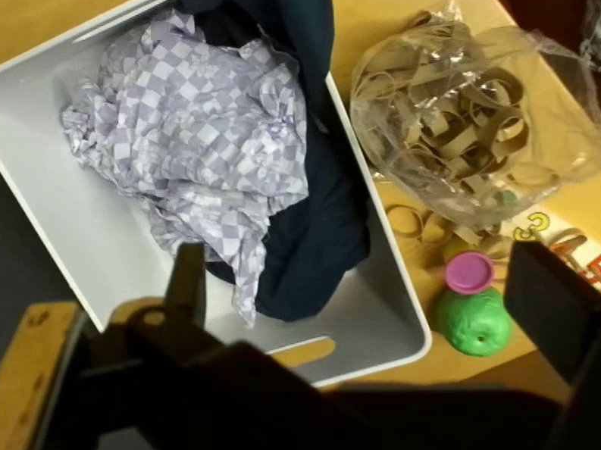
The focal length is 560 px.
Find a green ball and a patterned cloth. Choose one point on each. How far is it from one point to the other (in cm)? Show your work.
Green ball: pixel (474, 323), depth ~ 59.3 cm
Patterned cloth: pixel (188, 125), depth ~ 47.2 cm
Offset in the image plane ~ 34.9 cm
Depth offset = 59.3 - 47.2 = 12.1 cm
Distance = sqrt(offset in the image plane**2 + depth offset**2) = sqrt(34.9**2 + 12.1**2) = 36.9 cm
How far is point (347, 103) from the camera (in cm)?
57.3
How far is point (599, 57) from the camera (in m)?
0.690
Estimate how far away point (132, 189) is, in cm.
52.9
